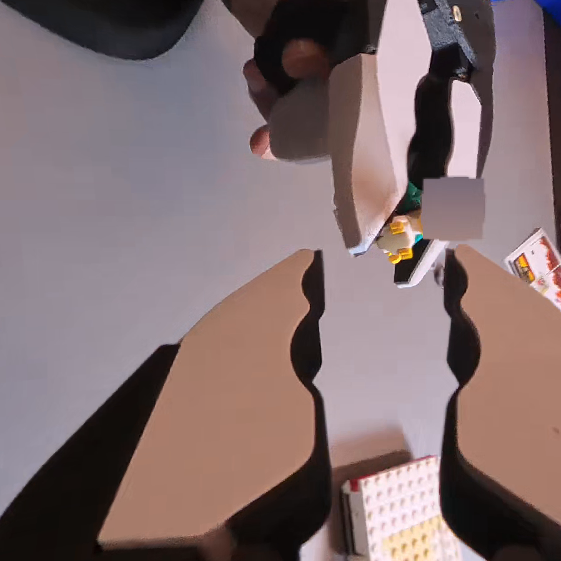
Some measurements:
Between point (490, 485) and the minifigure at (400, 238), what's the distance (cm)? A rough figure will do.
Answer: 9
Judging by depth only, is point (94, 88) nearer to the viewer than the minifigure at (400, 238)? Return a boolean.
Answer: False
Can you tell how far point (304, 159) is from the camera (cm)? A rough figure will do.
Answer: 17
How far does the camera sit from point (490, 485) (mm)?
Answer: 63
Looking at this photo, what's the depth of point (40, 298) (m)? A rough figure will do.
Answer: 0.24
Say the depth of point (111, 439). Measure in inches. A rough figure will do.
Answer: 3
